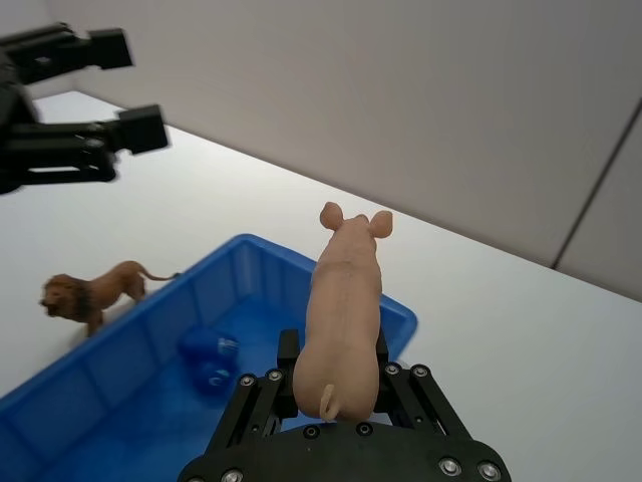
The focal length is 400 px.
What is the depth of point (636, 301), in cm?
42.2
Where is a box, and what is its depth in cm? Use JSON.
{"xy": [121, 351], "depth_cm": 28.5}
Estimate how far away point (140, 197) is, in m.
0.545
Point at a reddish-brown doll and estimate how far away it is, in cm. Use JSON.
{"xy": [91, 293], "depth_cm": 32.6}
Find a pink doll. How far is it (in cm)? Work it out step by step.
Location: (343, 302)
Edge pixels: (307, 308), (379, 318)
Size in pixels = √((379 - 307)² + (318 - 308)²) = 73 px
True size ≈ 2.8 cm
Distance = focal length × true size / size in pixels = 400 × 2.8 / 73 = 15.3 cm
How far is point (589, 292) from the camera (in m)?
0.429
